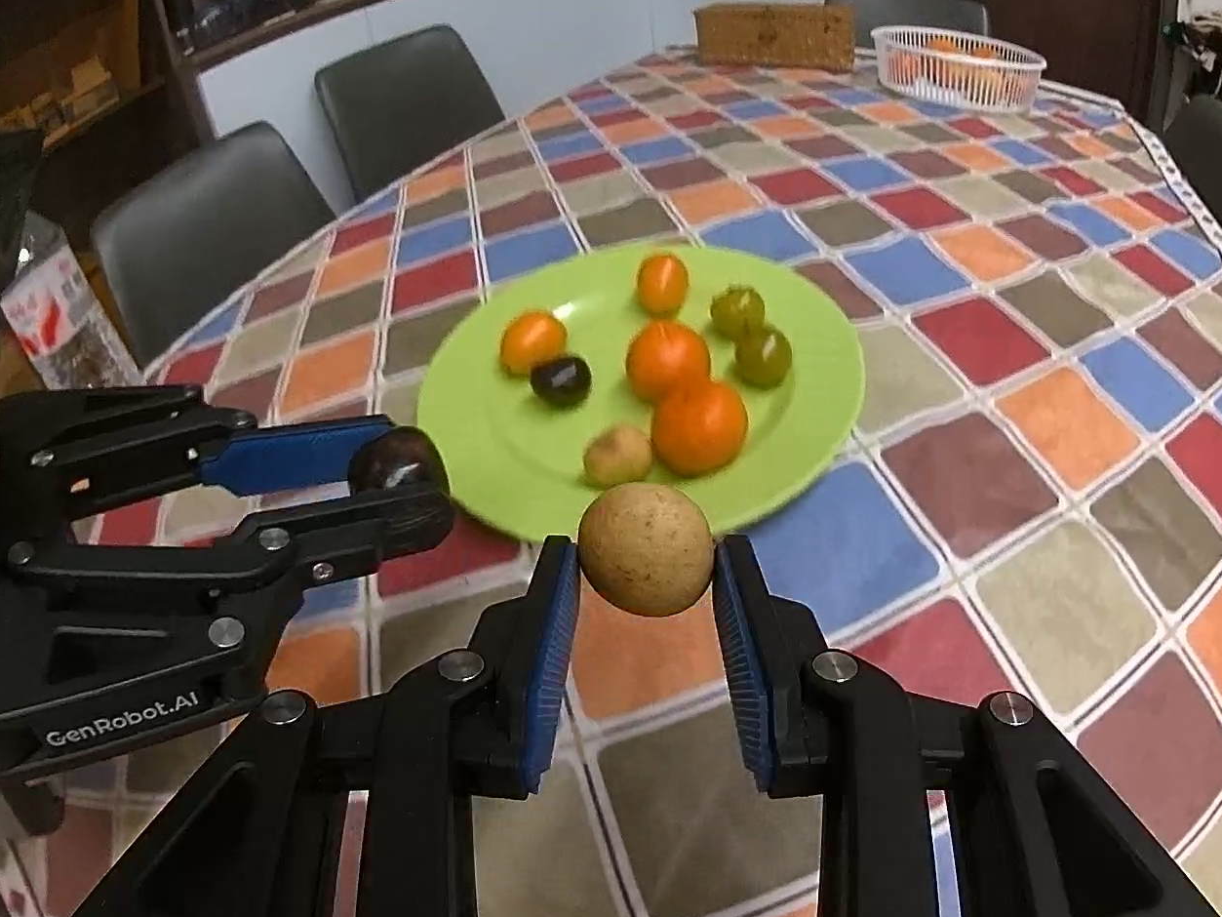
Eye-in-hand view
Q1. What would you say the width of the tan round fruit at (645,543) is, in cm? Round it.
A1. Around 3 centimeters

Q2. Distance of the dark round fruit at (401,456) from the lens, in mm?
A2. Around 146 millimeters

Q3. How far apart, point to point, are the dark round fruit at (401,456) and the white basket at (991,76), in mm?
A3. Around 825 millimeters

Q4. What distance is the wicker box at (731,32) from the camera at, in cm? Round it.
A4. Around 84 centimeters

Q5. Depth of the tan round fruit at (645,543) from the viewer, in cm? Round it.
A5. Around 11 centimeters

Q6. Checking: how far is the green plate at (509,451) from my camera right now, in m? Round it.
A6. Around 0.27 meters

